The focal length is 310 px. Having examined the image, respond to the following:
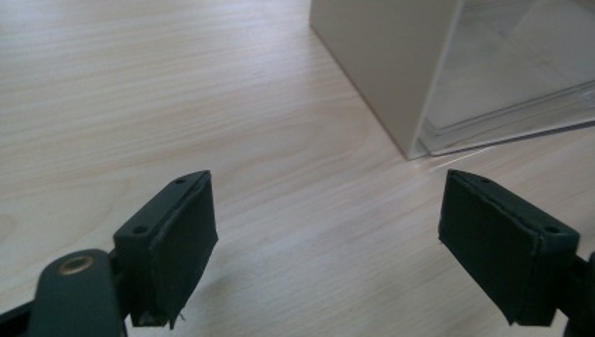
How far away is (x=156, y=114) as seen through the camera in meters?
0.156

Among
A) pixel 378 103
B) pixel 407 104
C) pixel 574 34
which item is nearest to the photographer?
pixel 407 104

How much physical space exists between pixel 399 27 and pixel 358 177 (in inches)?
2.74

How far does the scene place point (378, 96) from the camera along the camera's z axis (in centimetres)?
16.1

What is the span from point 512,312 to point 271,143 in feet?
0.373

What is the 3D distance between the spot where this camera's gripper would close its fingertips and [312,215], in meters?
0.024

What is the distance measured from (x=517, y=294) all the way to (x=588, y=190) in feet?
0.438

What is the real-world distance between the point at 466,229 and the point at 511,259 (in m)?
0.016

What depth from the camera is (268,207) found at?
134mm

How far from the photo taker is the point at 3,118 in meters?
0.145

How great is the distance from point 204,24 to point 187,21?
1.2 centimetres

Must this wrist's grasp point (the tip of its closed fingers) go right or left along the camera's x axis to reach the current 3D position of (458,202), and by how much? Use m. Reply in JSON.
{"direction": "right", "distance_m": 0.037}

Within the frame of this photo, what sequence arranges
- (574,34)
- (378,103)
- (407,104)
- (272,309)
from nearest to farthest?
(272,309) → (407,104) → (378,103) → (574,34)

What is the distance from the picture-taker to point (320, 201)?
5.42 inches

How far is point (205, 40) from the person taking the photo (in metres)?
0.193

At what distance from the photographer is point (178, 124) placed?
0.154m

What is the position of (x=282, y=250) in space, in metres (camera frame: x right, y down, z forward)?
(-0.006, 0.033, 0.124)

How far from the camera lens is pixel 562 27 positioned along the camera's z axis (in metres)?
0.239

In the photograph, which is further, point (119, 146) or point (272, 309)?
point (119, 146)

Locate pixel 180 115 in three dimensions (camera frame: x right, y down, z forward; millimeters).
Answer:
(-61, -27, 157)

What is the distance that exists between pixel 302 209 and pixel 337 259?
26mm

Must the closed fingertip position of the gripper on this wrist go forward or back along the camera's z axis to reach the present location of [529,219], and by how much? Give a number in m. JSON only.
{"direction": "back", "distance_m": 0.047}

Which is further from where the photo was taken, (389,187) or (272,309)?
(389,187)

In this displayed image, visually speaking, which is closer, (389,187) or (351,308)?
(351,308)

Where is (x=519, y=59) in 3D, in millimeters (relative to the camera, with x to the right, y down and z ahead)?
(155, -76, 210)

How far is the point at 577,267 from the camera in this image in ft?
0.204

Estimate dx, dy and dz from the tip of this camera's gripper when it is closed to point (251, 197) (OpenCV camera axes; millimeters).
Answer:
(-30, 5, 22)
